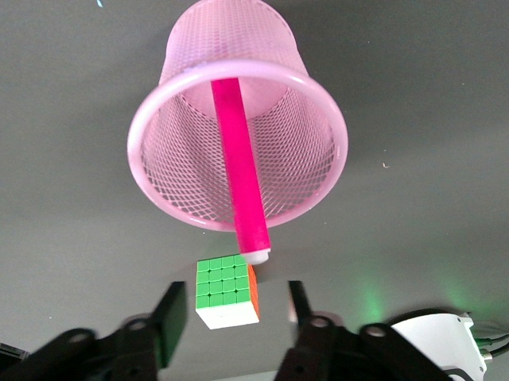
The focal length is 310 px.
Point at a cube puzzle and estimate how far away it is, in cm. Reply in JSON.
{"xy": [227, 290], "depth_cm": 32.9}
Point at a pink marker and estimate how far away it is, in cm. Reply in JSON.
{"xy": [253, 240], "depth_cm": 14.3}
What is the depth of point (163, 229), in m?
0.311
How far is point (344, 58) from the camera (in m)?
0.198
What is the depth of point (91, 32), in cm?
17.4
